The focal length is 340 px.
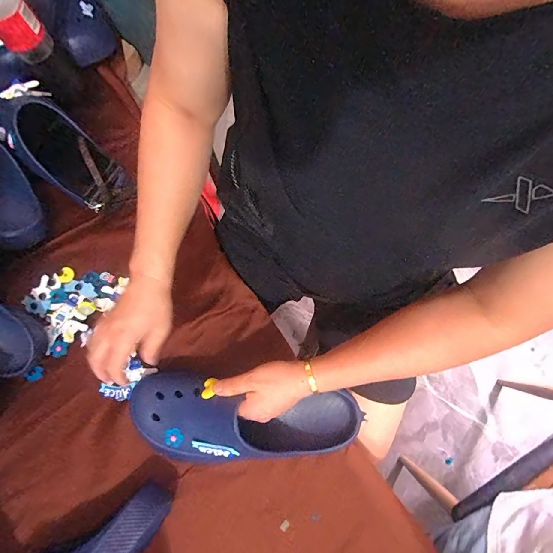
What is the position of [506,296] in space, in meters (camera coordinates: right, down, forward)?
(0.208, 0.019, 0.307)

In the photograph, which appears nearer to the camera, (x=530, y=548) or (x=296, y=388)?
(x=296, y=388)

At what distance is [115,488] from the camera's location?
0.477 m

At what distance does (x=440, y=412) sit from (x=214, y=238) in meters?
0.967

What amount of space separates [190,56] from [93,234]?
0.362 m

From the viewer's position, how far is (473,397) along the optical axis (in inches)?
42.94

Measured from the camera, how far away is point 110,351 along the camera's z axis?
39.8cm

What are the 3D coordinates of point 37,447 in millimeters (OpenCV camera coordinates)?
(-355, 255, 497)

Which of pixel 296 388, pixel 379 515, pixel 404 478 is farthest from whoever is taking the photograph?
pixel 404 478

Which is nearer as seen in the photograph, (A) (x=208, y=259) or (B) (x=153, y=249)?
(B) (x=153, y=249)

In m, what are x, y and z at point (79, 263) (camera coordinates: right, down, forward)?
(-0.316, -0.019, 0.554)

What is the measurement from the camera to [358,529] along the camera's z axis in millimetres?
467

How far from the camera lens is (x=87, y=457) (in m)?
0.495

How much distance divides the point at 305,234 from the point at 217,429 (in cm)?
27.5

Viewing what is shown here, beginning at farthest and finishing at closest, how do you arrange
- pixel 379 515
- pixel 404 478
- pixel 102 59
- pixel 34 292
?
1. pixel 404 478
2. pixel 102 59
3. pixel 34 292
4. pixel 379 515

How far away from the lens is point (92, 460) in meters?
0.494

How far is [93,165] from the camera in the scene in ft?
1.659

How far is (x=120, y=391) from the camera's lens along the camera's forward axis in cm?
50.0

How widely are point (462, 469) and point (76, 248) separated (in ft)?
3.963

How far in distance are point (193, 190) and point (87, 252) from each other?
25.2 cm

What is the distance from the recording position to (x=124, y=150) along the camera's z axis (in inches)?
24.08

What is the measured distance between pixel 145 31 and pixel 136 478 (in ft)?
2.644
